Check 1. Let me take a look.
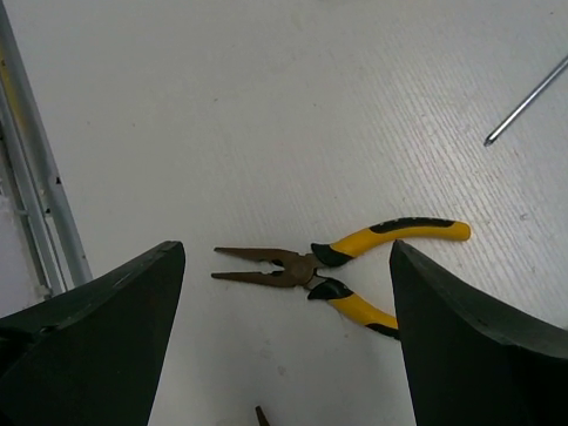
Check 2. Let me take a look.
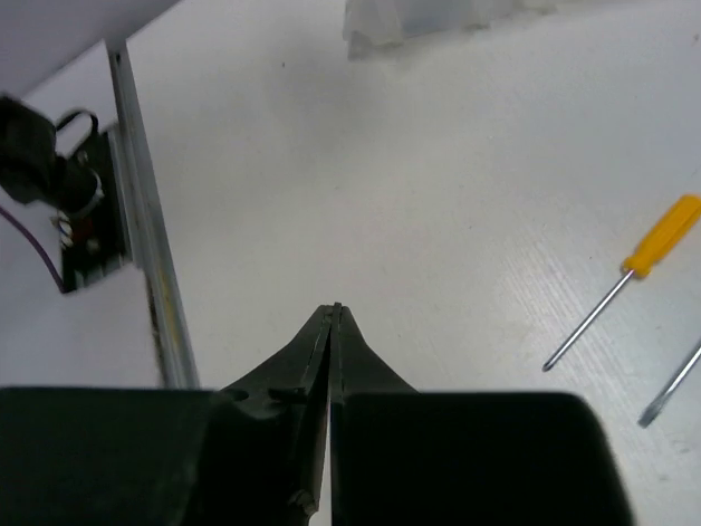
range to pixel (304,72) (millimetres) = 514
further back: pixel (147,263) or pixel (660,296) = pixel (147,263)
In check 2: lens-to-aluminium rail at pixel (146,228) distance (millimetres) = 521
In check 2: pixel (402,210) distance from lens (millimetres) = 405
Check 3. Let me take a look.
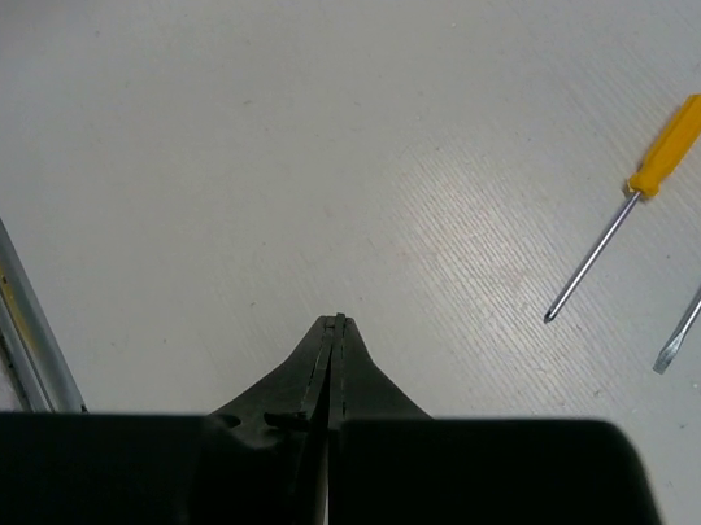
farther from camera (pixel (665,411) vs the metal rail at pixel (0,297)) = metal rail at pixel (0,297)
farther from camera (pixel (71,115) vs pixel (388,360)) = pixel (71,115)
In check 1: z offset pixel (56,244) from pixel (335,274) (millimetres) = 54
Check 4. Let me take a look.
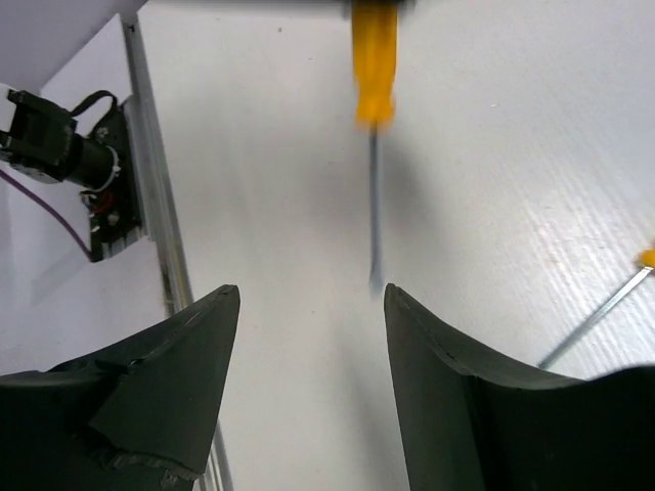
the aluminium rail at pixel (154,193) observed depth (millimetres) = 515
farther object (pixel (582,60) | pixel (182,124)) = pixel (182,124)
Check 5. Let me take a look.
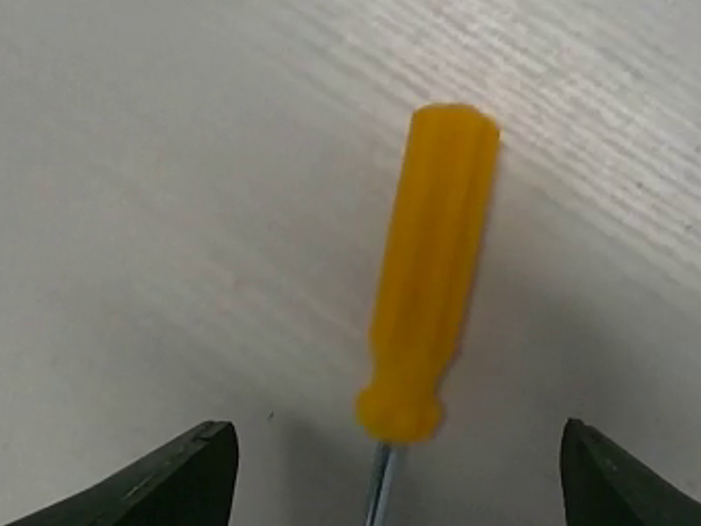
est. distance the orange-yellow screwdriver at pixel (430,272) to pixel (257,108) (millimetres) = 52
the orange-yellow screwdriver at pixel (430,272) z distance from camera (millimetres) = 157
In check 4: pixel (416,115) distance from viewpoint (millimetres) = 359
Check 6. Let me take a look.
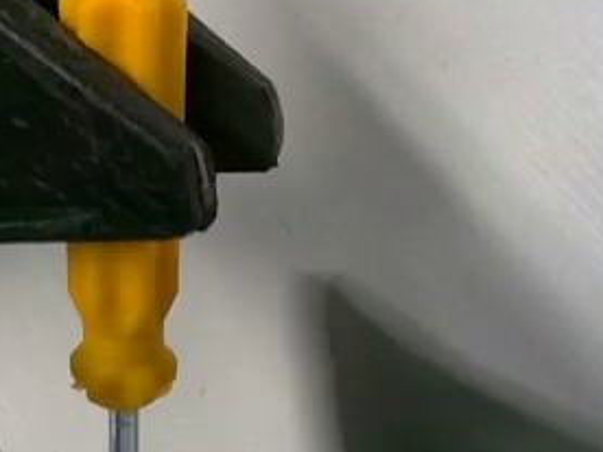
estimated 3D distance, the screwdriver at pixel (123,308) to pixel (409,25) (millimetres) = 211
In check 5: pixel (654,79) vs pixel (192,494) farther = pixel (654,79)
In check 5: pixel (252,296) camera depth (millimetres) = 180
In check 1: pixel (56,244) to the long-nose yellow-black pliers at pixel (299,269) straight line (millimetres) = 188
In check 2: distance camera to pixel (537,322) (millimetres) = 330
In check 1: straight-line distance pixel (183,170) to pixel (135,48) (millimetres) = 104
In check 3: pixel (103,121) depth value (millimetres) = 382
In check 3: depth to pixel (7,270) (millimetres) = 373
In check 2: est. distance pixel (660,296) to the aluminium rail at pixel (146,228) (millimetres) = 517
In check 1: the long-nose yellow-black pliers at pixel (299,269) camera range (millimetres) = 293
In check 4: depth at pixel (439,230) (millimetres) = 326
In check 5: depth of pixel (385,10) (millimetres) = 170
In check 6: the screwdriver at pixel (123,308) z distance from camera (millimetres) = 112
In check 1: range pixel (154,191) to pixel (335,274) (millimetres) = 142
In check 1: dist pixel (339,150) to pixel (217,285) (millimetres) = 122
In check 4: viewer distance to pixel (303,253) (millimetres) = 385
